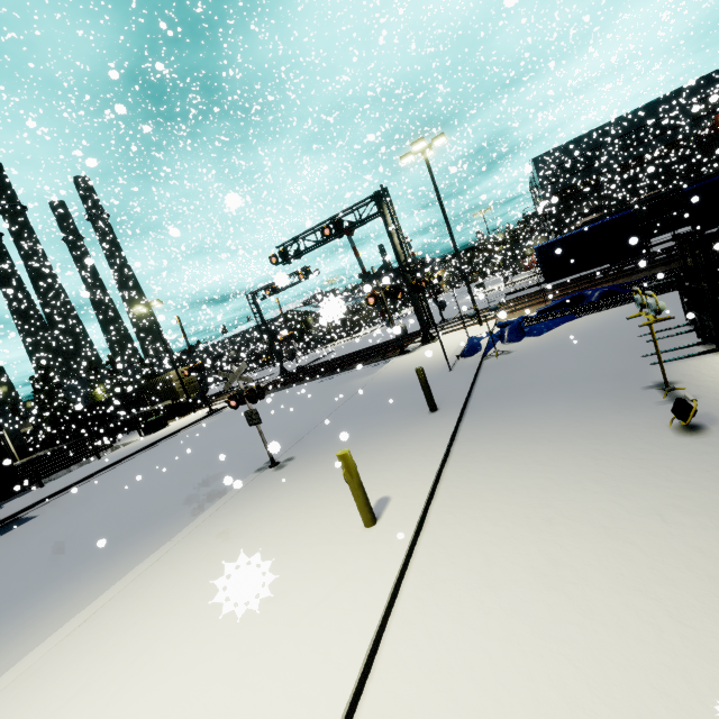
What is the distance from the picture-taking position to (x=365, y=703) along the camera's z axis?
299 cm

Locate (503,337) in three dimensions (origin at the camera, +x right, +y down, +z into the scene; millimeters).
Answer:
(5628, -854, 14016)

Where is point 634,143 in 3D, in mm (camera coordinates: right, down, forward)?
(35457, -27916, 46406)

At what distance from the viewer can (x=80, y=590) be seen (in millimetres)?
7156

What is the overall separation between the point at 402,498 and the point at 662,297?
41.2 feet

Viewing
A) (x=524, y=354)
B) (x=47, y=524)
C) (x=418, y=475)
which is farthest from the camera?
(x=47, y=524)

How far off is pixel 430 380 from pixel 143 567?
29.6 ft

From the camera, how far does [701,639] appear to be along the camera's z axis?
258cm

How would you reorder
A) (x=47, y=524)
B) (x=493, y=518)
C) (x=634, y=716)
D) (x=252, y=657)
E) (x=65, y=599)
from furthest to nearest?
(x=47, y=524)
(x=65, y=599)
(x=493, y=518)
(x=252, y=657)
(x=634, y=716)

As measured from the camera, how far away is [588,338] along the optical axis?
35.2 feet

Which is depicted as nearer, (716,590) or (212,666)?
(716,590)

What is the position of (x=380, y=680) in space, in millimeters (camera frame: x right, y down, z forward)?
(181, 2797, 3135)

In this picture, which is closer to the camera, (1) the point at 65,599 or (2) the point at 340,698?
(2) the point at 340,698

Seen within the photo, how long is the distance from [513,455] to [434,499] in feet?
5.09

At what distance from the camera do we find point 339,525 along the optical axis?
5492mm

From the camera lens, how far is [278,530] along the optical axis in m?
6.02

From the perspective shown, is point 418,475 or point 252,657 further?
point 418,475

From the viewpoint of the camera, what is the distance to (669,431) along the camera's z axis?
5023 mm

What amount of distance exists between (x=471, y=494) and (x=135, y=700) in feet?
14.8

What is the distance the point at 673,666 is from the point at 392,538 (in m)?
2.84

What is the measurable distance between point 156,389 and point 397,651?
117ft

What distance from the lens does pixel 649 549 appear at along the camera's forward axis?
3398 mm

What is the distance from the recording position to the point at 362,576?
4.23 metres
